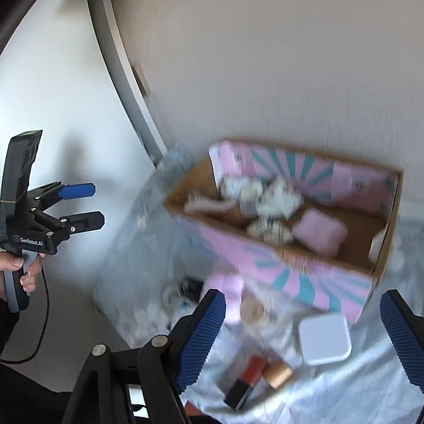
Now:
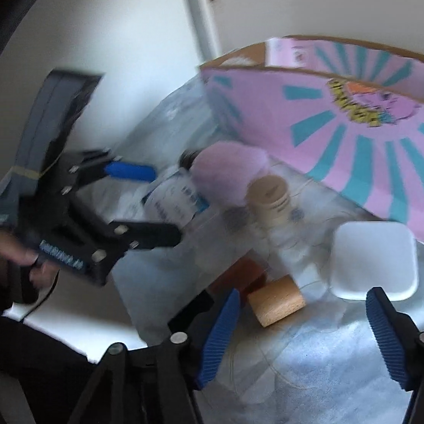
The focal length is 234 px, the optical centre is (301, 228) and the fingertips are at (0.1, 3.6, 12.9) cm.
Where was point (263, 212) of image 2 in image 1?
[253, 323]
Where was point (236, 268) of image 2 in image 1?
[251, 363]
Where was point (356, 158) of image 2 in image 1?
[301, 282]
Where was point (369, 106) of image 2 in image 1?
[302, 264]
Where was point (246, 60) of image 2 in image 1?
[202, 200]
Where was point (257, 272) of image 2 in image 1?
[263, 362]
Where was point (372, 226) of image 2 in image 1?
[320, 319]
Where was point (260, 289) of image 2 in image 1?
[268, 369]
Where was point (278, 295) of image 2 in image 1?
[278, 370]
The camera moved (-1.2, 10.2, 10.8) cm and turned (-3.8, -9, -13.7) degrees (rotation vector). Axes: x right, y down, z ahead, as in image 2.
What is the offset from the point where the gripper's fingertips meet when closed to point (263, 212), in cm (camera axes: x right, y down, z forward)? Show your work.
Match in image 1: (253, 323)
Lens distortion: too large to triangulate
Depth by eye: about 17.6 cm
Right of the camera = (x - centre x) * depth / focal length = (263 - 301) * 17.6 / 234 = -2.9 cm
Down from the camera = (y - centre y) * depth / focal length = (212 - 228) * 17.6 / 234 = -1.2 cm
Offset = (right, down, depth) - fingertips = (-2.9, -1.2, 17.6) - (0.1, 3.6, 12.9) = (-3.0, -4.8, 4.7) cm
Between the fingers? no
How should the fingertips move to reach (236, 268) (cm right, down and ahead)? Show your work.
Match in image 1: (251, 363)
Lens distortion: too large to triangulate
Depth by eye: about 14.8 cm
Right of the camera: about -4.3 cm
Down from the camera: about 2.6 cm
Offset = (right, down, depth) - fingertips = (-4.3, 2.6, 14.8) - (0.1, 3.6, 12.9) = (-4.4, -1.0, 1.9) cm
Between the fingers? no
